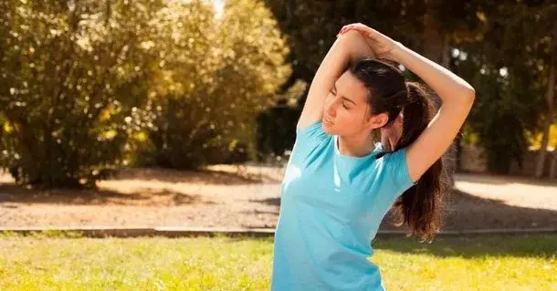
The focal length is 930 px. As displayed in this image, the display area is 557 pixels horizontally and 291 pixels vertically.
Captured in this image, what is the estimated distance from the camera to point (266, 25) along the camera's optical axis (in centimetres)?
2672

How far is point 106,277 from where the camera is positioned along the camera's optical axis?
7.16m

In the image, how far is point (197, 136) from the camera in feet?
86.2

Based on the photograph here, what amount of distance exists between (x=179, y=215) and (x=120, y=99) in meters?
4.87

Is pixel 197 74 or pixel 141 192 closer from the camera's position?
pixel 141 192

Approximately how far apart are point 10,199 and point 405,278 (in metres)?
9.57

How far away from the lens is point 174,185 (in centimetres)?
2142

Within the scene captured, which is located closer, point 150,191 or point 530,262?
point 530,262

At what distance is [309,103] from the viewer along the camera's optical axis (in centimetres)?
336

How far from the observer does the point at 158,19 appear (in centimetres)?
1722

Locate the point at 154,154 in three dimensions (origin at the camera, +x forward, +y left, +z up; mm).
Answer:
(26516, 3521, -260)

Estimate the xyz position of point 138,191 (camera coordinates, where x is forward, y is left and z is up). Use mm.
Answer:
(19141, 2880, -938)

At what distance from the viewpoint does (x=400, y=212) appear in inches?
131

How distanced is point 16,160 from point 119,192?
207 centimetres

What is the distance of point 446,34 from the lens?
18.3m

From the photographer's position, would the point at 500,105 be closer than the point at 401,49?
No

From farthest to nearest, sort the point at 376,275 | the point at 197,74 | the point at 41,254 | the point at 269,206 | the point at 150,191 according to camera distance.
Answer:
the point at 197,74
the point at 150,191
the point at 269,206
the point at 41,254
the point at 376,275

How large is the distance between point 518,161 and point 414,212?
104 feet

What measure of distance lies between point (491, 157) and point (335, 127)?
31.9 metres

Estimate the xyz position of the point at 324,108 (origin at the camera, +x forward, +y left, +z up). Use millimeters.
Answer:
(3127, -155, 126)

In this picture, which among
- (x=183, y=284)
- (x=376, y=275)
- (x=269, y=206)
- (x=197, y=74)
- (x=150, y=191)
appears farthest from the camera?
(x=197, y=74)

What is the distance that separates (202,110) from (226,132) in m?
1.17

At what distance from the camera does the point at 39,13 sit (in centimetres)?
1659
